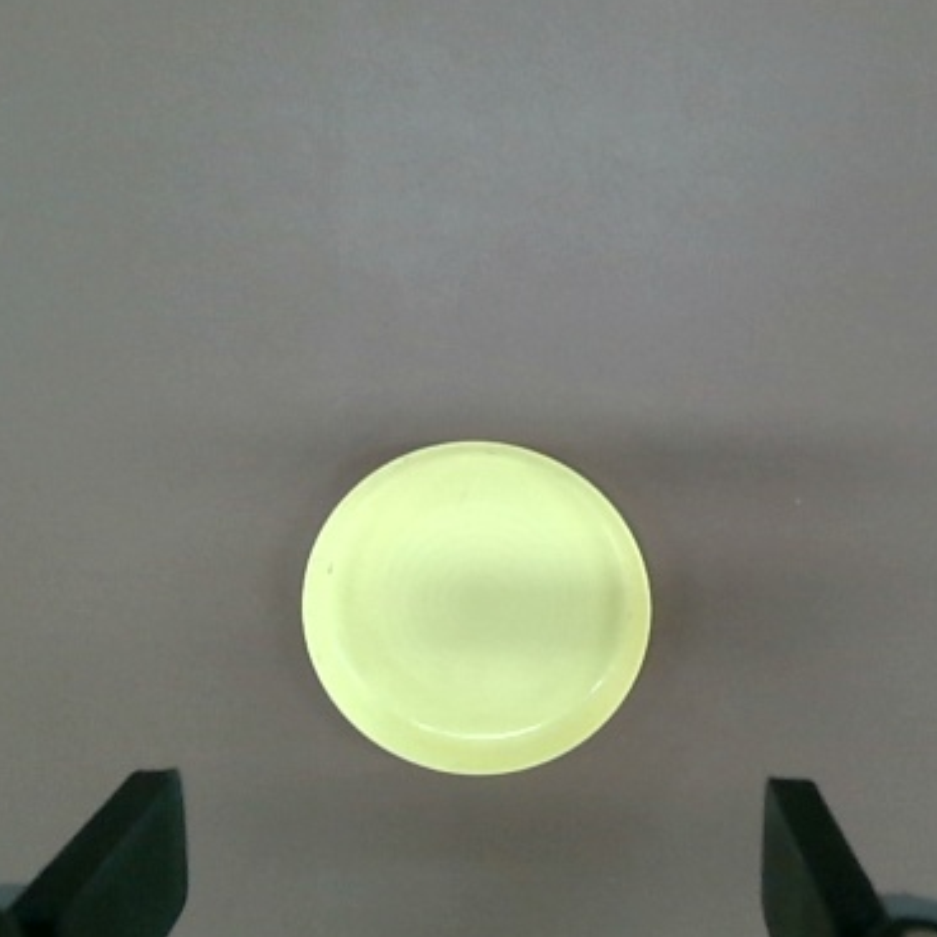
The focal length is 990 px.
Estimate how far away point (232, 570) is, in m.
0.537
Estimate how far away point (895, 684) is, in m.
0.547
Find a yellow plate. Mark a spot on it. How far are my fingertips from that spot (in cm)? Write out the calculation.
Where the fingertips would meet: at (482, 798), depth ≈ 16.4 cm
Yellow plate: at (476, 577), depth ≈ 53.4 cm
Ahead = object depth - fingertip depth = 53.4 - 16.4 = 37.0 cm
Right of the fingertips ≈ -2.8 cm
Down from the fingertips ≈ 1.5 cm
Total distance = √(ahead² + right² + down²) = √(37.0² + (-2.8)² + 1.5²) = 37.1 cm
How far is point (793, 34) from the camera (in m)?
0.492
